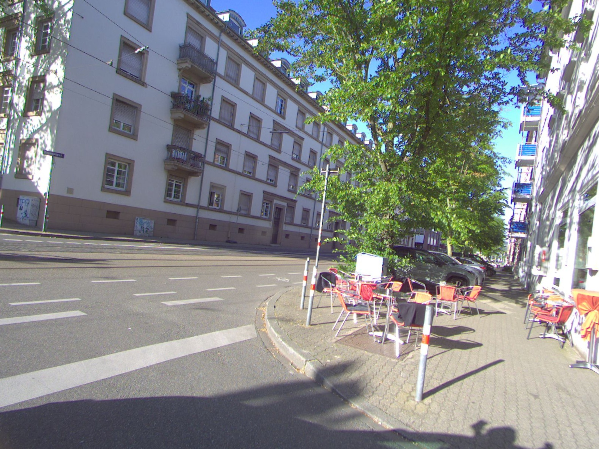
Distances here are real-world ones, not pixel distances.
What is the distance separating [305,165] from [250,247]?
43.7ft

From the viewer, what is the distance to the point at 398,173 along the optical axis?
30.2 feet

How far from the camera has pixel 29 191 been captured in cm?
1926

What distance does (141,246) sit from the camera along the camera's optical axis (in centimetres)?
1820

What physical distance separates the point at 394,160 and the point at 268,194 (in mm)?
24916

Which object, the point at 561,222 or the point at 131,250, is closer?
the point at 561,222

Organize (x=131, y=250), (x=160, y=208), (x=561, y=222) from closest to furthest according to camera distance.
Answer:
(x=561, y=222) < (x=131, y=250) < (x=160, y=208)

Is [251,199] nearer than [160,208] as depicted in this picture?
No

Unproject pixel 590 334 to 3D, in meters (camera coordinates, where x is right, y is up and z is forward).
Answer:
(4.29, -1.56, 5.32)

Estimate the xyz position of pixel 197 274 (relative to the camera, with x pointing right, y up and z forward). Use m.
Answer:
(-3.08, -1.44, 11.20)

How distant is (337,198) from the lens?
34.0 ft

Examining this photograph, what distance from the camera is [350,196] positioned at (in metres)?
10.9

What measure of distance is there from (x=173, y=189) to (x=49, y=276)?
710 inches

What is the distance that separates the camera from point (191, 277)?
34.0ft

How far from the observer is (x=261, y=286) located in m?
10.7

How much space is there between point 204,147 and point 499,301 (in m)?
21.2

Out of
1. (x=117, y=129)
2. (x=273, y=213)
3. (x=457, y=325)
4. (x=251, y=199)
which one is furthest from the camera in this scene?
(x=273, y=213)

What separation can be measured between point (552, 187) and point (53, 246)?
18713 mm

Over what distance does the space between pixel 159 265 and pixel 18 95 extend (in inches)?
627

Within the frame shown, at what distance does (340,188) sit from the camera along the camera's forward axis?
11344 millimetres

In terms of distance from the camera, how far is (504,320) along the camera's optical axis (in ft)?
28.8

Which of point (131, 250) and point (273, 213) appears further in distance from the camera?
point (273, 213)

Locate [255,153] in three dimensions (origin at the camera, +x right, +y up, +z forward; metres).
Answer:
(-3.82, 5.89, 32.09)
